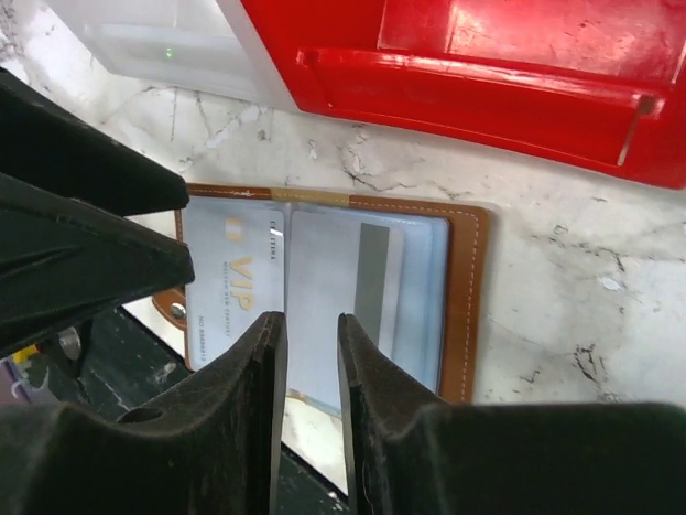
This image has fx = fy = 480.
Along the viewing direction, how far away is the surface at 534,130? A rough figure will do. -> About 13 cm
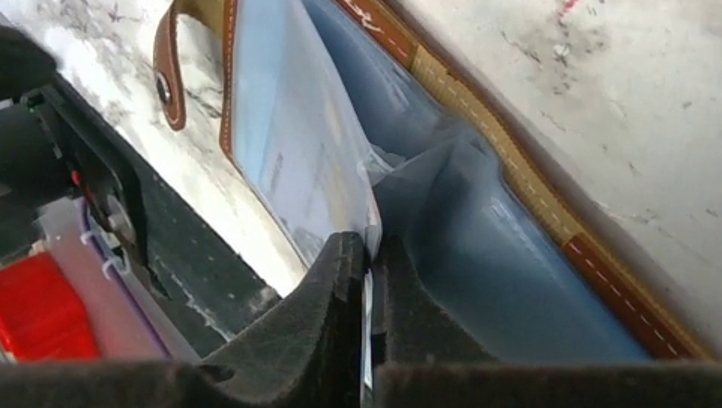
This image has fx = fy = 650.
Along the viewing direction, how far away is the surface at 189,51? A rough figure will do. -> About 21 cm
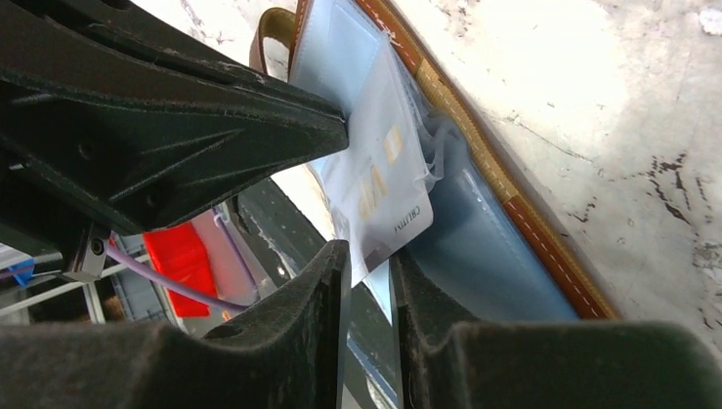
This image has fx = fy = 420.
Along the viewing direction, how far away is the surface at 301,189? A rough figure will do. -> About 24 cm
